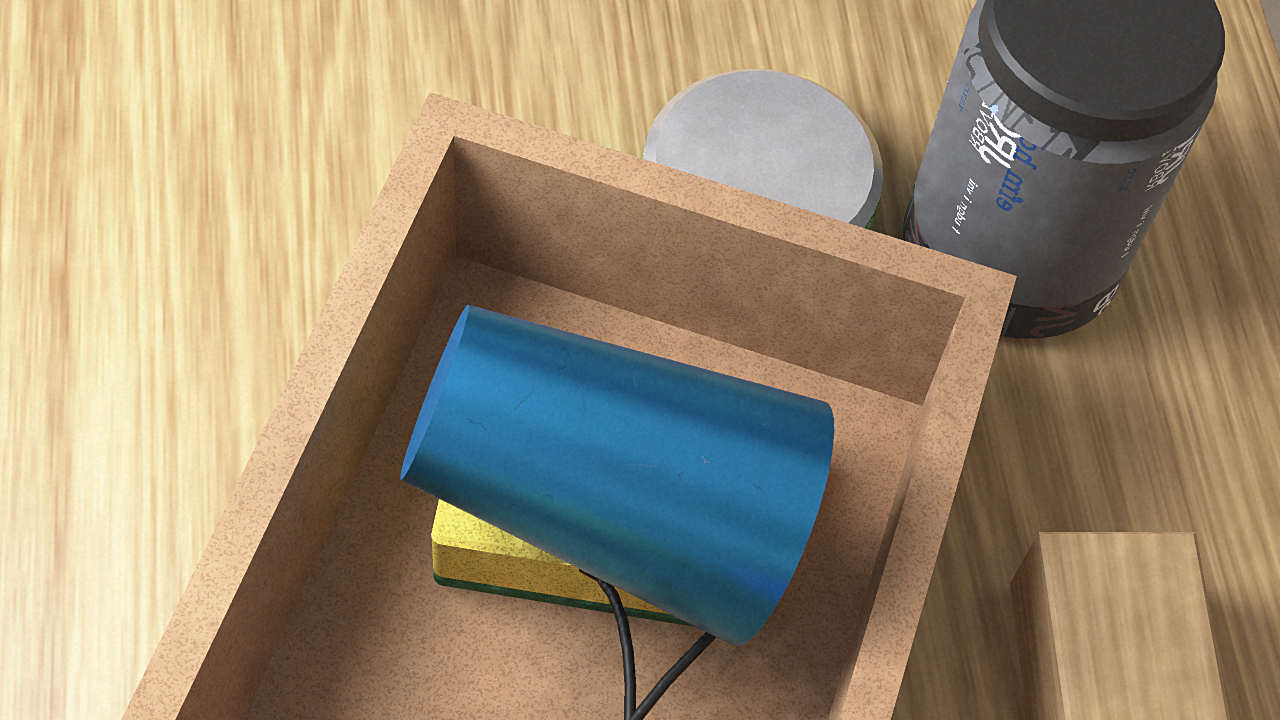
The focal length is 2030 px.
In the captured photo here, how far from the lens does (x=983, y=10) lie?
634 mm

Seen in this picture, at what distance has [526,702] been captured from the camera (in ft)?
2.101

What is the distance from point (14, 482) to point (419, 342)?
0.466 ft

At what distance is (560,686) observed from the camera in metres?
0.644

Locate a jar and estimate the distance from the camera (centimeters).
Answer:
[1063,145], 62.4 centimeters

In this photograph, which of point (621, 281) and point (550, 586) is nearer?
point (550, 586)

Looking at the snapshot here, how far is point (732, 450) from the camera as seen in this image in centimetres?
56.2

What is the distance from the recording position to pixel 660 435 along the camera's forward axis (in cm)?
56.0

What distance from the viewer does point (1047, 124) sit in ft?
2.039

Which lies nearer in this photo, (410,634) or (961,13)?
(410,634)

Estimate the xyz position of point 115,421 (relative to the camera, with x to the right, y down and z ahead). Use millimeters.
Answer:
(-177, 21, 683)

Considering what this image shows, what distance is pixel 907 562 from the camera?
0.594m

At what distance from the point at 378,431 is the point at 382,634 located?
73 millimetres

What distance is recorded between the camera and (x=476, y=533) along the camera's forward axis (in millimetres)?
630

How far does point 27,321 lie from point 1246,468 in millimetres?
425

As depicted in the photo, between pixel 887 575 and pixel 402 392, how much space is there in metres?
0.191

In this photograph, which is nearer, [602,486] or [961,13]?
[602,486]

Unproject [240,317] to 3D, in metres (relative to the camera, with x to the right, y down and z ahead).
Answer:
(-0.139, -0.015, 0.706)
